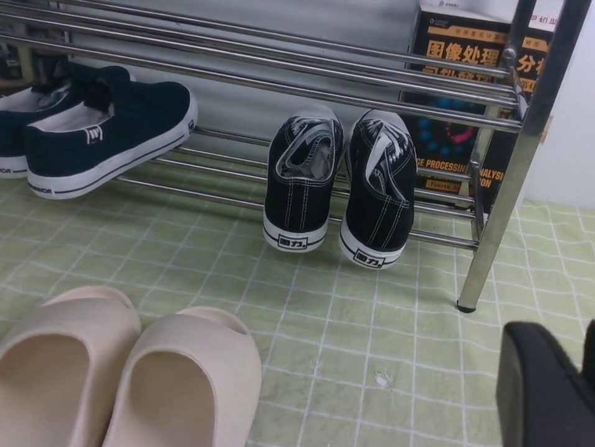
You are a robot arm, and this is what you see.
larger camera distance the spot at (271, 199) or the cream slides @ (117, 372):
the spot at (271, 199)
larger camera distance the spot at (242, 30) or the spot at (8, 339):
the spot at (242, 30)
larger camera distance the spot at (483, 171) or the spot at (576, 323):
the spot at (483, 171)
